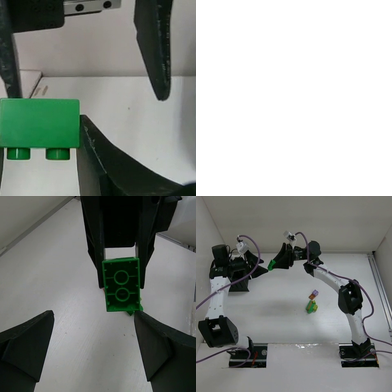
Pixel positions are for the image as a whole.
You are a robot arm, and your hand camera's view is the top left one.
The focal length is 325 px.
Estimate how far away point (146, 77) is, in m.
0.650
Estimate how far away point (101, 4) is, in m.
0.229
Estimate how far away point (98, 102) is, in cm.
64.1
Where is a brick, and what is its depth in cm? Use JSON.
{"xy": [39, 125], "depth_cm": 12.6}
